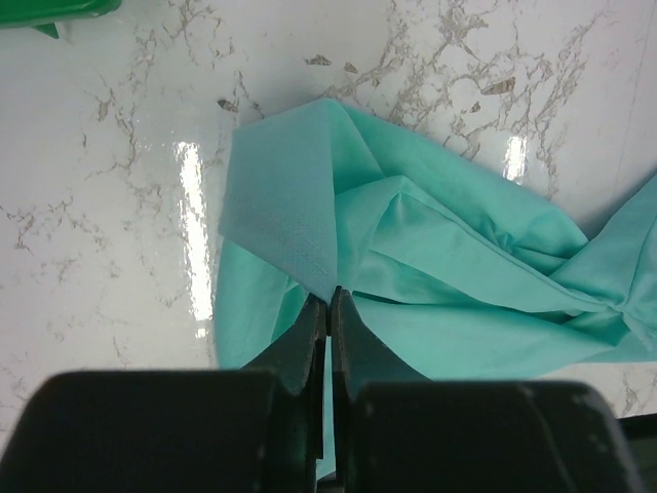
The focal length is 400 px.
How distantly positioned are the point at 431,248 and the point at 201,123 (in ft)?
0.550

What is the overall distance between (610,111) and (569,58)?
0.180 feet

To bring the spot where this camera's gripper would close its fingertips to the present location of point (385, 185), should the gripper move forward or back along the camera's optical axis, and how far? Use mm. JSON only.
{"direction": "forward", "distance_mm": 107}

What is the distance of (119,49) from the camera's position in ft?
0.744

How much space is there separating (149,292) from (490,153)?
256mm

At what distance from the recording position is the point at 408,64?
25.9 centimetres

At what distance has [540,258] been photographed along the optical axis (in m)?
0.298

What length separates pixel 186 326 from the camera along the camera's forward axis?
28.1 centimetres

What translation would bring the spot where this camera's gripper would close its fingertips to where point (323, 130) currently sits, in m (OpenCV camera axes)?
(-0.003, -0.077, 0.051)

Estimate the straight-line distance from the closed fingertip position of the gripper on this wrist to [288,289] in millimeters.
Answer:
122

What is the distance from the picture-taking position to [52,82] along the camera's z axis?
22.5 centimetres

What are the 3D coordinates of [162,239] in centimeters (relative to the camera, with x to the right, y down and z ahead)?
(-11.2, -0.5, 26.1)

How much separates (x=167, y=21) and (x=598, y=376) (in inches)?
17.63

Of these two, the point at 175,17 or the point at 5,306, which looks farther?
the point at 5,306

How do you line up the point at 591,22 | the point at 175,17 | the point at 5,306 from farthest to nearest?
the point at 591,22
the point at 5,306
the point at 175,17

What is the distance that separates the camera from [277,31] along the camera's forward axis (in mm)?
239

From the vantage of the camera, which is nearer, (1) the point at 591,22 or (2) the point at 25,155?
(2) the point at 25,155

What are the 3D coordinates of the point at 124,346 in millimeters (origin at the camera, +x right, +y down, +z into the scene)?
(-145, 68, 276)

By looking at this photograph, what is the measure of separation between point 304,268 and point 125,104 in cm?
16.9

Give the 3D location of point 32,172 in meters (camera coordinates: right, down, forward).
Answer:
(-0.179, -0.045, 0.236)

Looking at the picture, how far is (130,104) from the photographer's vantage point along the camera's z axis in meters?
0.236

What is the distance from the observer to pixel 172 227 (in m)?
0.260

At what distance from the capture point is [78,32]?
22.1 cm

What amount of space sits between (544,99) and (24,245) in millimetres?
360

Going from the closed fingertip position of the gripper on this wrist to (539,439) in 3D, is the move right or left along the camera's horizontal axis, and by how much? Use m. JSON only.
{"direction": "right", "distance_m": 0.017}

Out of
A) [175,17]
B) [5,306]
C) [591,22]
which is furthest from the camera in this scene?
[591,22]

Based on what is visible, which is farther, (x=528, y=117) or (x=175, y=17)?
(x=528, y=117)
